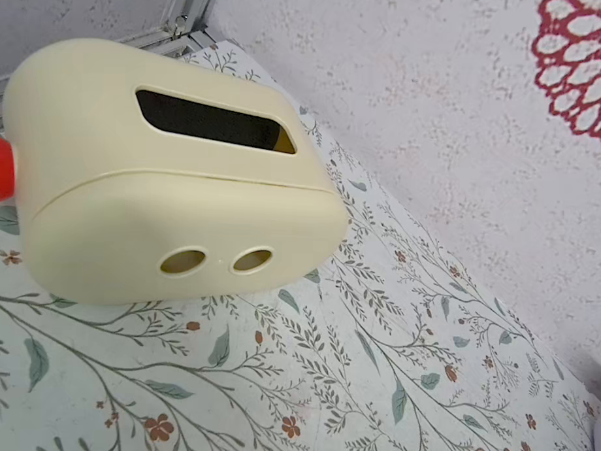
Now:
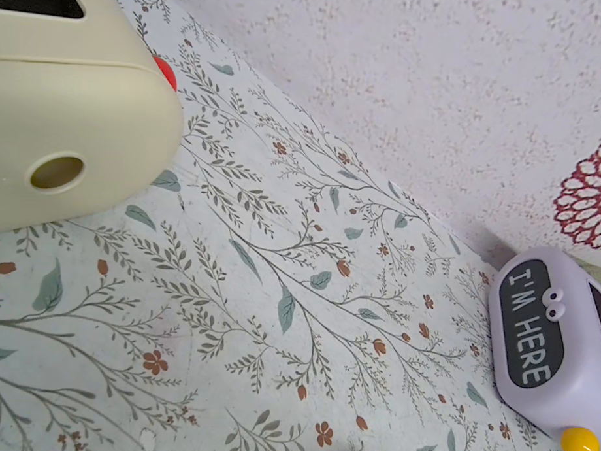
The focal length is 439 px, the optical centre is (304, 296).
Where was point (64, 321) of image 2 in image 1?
[228, 377]
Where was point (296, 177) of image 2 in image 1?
[413, 283]
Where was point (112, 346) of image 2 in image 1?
[260, 405]
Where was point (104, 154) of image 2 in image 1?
[287, 251]
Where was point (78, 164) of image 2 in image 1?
[267, 256]
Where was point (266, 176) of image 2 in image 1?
[388, 279]
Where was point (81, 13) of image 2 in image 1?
[294, 150]
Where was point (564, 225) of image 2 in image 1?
out of view
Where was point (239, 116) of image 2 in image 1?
[368, 225]
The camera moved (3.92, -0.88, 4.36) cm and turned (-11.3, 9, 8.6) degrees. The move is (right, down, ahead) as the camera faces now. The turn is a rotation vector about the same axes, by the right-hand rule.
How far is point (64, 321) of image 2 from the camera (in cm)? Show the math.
Match in image 1: (228, 377)
Lens distortion: small
Without the rotation = (228, 377) rotated by (11.3, -9, -8.6) degrees = (164, 307)
Disparity in x = 164 - 64 = 100 px
Pixels from centre = 164 - 304 = -140 px
Depth = (focal length × move right - pixels from centre × move ahead) / disparity = (439 × 3.92 - (-140) × 4.36) / 100 = (1720.88 - (-610.4)) / 100 = 2331.28 / 100 = 23.3 cm
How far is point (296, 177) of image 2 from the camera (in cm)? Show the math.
Match in image 1: (413, 283)
Lens distortion: small, but non-square pixels can throw off triangulation
Depth by eye ≈ 41.0 cm
